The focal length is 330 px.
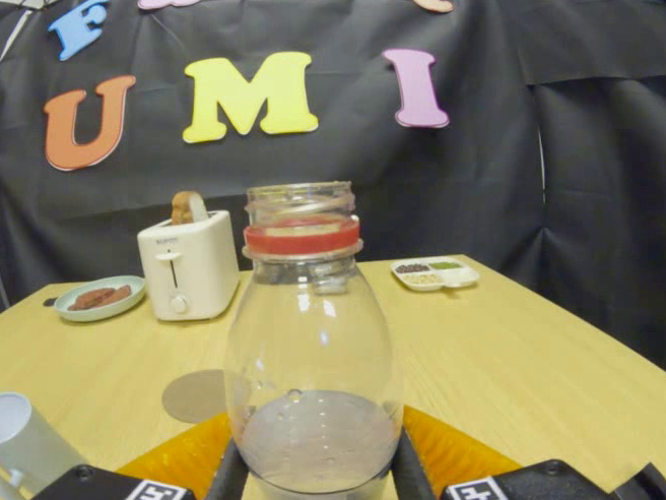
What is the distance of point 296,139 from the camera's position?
2.564ft

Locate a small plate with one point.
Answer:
(100, 299)

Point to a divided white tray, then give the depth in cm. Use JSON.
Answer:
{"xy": [437, 272], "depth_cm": 61.2}

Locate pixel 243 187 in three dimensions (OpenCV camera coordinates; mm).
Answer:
(-215, -177, 776)

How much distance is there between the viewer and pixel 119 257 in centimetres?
74.9

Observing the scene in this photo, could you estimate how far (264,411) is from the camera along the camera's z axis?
3.40 inches

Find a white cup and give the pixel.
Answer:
(14, 435)

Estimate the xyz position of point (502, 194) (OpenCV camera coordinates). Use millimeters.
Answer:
(488, -193, 869)

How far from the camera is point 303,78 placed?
0.77 m

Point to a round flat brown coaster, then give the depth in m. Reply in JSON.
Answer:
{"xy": [195, 397], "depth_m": 0.296}

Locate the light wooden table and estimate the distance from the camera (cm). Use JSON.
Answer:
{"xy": [550, 370], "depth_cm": 31.4}

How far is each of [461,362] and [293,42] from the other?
0.95 meters

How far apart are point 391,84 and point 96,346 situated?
3.072ft

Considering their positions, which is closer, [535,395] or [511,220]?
[535,395]

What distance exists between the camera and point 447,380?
0.32m

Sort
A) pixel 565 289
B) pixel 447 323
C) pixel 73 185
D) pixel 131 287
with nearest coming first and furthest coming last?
pixel 447 323, pixel 131 287, pixel 73 185, pixel 565 289

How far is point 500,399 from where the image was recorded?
0.28 meters

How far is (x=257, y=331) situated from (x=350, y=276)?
3.3 cm

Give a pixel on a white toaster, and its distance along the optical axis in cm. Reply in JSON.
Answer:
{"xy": [188, 266], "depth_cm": 45.0}

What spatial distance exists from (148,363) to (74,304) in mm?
311

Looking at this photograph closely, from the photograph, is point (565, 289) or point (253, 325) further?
point (565, 289)

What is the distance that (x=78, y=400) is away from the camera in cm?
26.8

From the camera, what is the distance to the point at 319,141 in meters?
0.79
